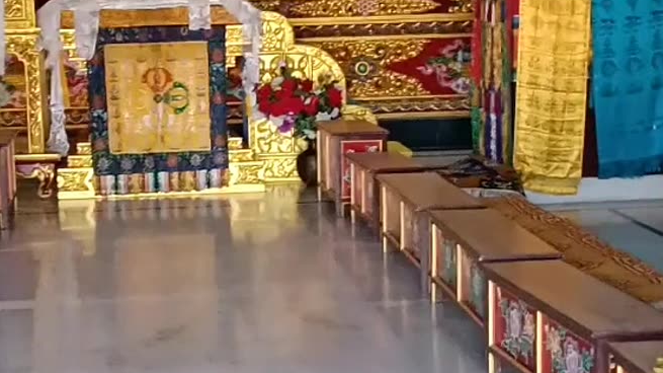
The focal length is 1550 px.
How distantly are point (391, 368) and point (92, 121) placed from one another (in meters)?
4.10

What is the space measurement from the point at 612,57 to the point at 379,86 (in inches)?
108

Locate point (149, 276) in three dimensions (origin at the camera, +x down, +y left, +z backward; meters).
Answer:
(0.36, 0.74, -6.27)

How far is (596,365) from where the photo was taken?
12.3 ft

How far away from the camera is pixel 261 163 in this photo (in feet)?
28.4

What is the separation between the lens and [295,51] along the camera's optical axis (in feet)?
29.2

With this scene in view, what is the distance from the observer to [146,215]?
25.6 feet

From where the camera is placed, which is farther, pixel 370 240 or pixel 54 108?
pixel 54 108

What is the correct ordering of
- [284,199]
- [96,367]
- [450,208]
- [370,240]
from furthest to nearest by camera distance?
[284,199]
[370,240]
[450,208]
[96,367]

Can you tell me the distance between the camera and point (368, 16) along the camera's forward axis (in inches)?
399

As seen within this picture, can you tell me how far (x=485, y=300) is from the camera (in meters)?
4.80

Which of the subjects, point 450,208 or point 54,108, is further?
point 54,108

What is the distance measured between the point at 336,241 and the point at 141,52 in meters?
2.17

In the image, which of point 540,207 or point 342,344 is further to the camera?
point 540,207

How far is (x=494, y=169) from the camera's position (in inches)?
321

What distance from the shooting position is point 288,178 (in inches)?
346

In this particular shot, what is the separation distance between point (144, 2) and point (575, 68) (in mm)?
2425

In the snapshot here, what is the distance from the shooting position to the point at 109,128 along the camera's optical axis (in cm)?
851

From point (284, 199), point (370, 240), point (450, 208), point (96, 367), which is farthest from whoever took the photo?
point (284, 199)

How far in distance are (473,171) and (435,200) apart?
2.23m

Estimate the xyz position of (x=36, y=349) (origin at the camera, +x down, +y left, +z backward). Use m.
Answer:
(0.54, 0.97, -5.10)

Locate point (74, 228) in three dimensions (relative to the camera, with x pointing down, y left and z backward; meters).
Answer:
(0.20, 1.24, -7.47)

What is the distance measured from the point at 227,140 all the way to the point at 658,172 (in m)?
2.35
